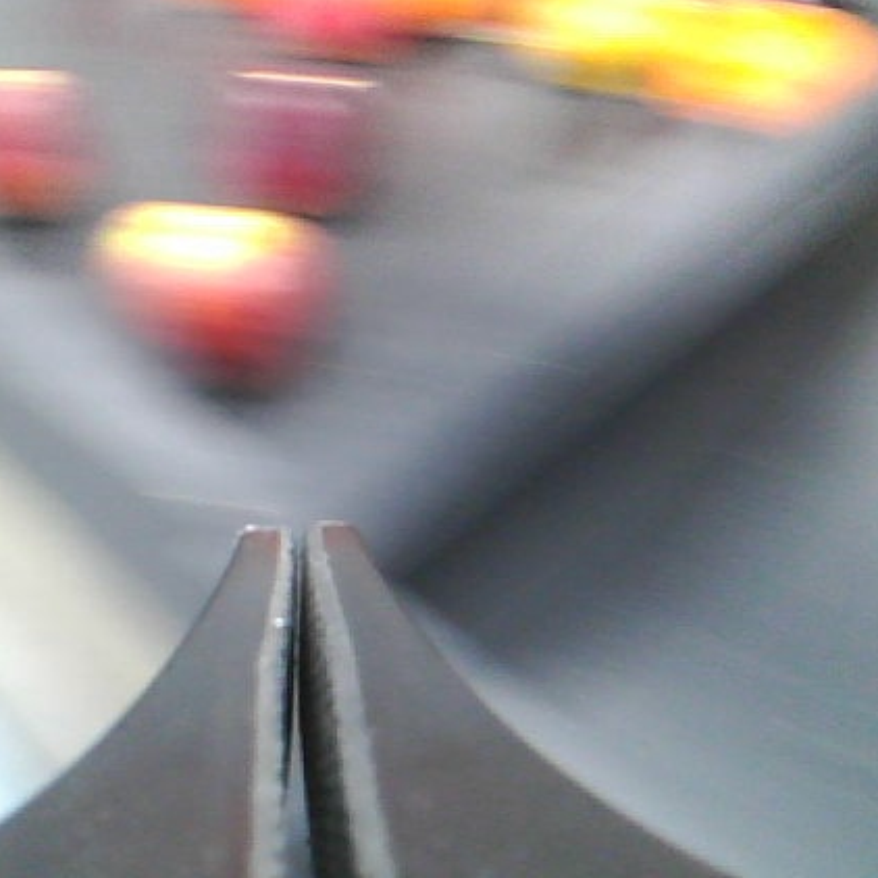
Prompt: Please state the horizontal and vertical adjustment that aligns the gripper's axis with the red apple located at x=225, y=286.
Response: left 2.1 cm, down 4.6 cm

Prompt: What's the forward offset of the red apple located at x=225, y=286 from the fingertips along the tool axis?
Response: approximately 26.4 cm

